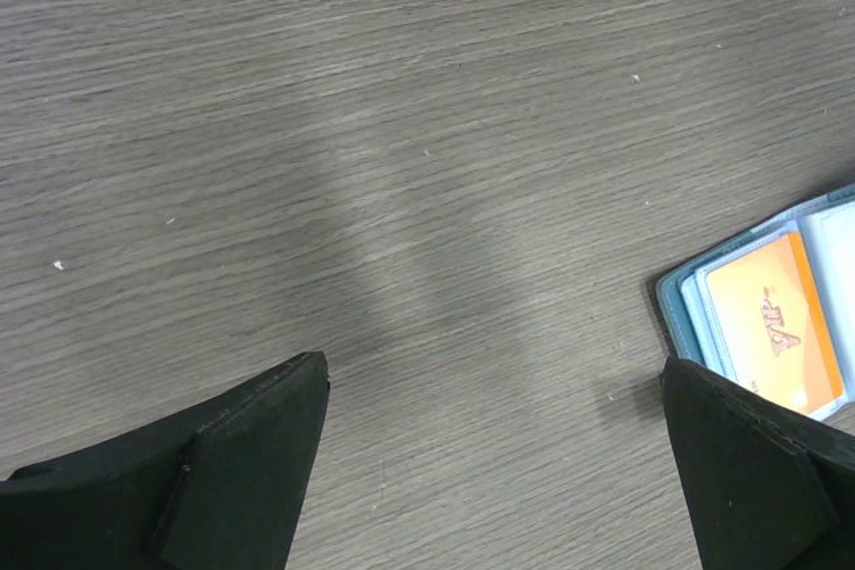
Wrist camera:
How far forward of the tool tip is the orange-gold card at pixel (762, 286), along the tool axis? Report lengths in cm. 8.7 cm
how far left or right do the fingers have to go to be in line with the orange-gold card at pixel (762, 286)
Report lengths in cm. Right: 12.0 cm
